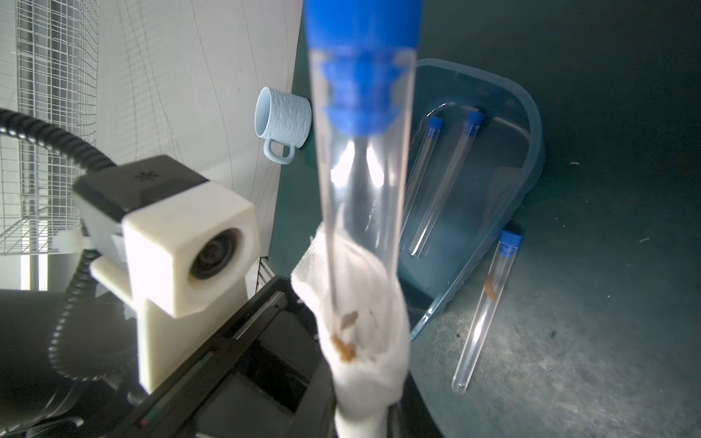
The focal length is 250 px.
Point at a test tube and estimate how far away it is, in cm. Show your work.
Location: (509, 241)
Edge pixels: (459, 393), (512, 233)
Size in the image = √((512 − 459)² + (393 − 233)²) = 169 px
True size ≈ 15.9 cm
Distance = focal length × true size / size in the image = 250 × 15.9 / 169 = 23.5 cm
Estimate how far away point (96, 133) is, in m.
0.429
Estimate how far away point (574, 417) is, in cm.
18.2
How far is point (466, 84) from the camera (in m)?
0.208
